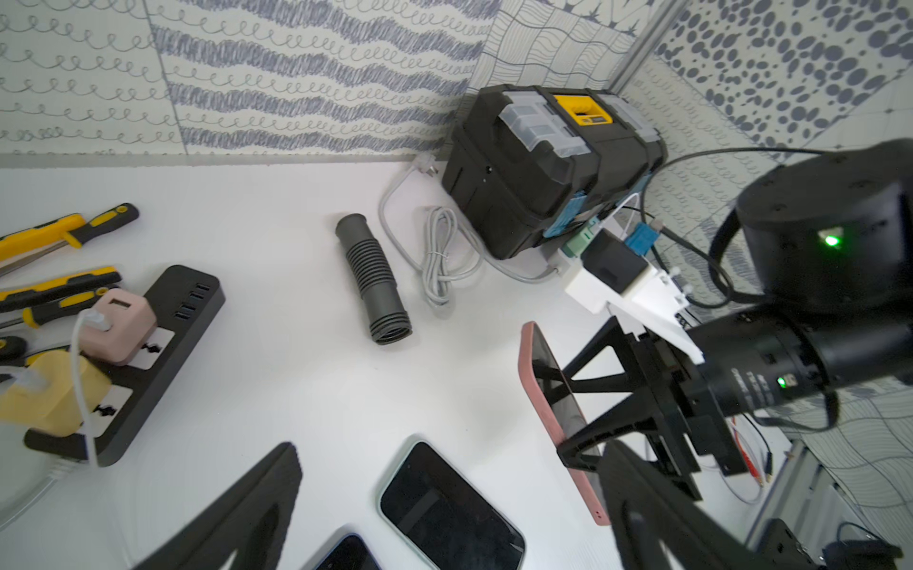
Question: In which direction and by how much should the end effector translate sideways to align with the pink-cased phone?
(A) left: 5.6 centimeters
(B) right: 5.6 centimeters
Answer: (B)

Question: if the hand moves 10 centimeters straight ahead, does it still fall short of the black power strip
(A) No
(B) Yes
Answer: (B)

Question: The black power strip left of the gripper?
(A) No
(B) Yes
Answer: (B)

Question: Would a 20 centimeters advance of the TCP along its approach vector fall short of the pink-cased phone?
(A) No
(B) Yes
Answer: (A)

